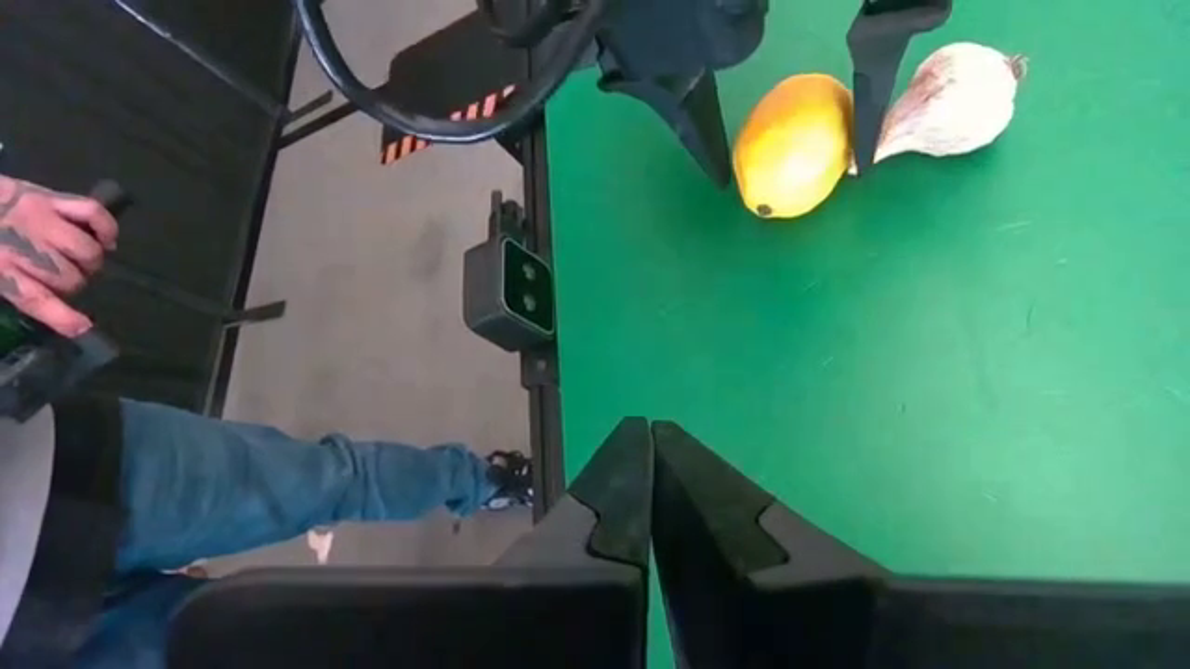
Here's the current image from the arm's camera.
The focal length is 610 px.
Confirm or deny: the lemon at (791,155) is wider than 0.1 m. No
